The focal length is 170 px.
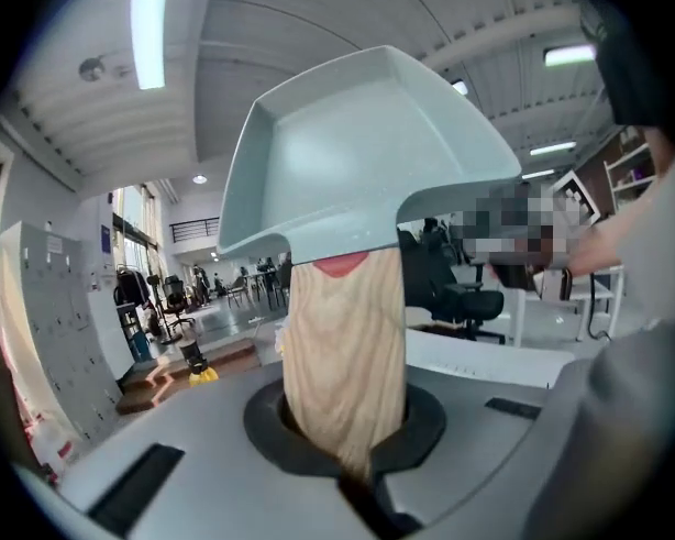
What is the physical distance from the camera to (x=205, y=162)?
5.581ft

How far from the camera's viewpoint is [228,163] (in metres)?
1.918

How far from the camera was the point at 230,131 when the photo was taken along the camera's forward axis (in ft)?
5.032

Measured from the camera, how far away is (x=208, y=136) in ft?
4.785

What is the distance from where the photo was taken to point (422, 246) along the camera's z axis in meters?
1.286

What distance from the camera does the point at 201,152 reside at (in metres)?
1.636

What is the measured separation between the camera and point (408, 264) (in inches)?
50.09

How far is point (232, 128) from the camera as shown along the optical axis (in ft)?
4.908

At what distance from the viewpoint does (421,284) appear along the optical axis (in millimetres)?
1274
